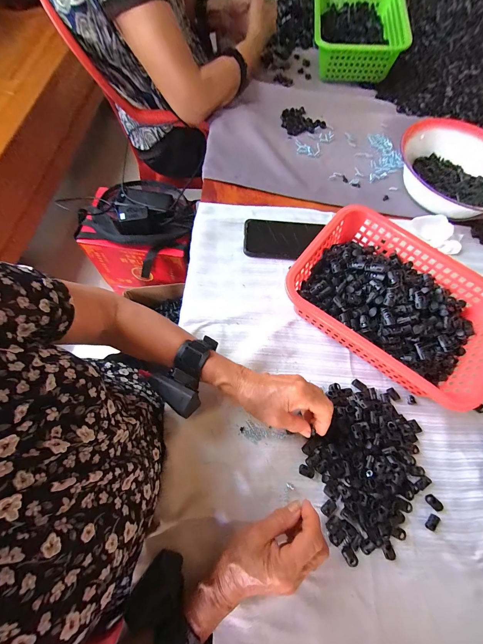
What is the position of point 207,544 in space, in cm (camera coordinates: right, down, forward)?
(-4.2, 27.9, 28.9)

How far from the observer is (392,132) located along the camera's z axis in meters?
0.657

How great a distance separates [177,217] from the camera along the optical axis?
76.1 cm

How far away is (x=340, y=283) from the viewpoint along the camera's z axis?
1.303 ft

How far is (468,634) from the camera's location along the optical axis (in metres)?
0.256

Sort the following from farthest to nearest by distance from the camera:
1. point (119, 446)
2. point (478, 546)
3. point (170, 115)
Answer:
1. point (170, 115)
2. point (478, 546)
3. point (119, 446)

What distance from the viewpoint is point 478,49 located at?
674 mm

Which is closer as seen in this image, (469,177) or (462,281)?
(462,281)

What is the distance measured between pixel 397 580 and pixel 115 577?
1.068 feet

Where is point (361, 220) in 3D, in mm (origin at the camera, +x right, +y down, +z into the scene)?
(195, -157, 437)

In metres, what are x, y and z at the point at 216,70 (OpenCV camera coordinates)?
(-0.050, -0.509, 0.601)

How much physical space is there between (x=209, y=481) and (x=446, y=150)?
2.620 feet

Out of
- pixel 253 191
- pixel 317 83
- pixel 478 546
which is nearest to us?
pixel 478 546

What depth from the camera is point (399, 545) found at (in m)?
0.296

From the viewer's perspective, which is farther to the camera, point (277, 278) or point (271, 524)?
point (277, 278)

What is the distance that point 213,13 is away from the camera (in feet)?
2.376

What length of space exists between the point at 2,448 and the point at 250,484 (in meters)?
0.271

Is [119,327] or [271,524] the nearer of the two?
[271,524]

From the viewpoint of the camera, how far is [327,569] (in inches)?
11.18

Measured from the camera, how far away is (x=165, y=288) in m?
0.828

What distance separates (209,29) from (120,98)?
1.160 feet

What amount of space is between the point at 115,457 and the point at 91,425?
47mm

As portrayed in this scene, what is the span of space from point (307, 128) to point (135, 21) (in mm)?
366
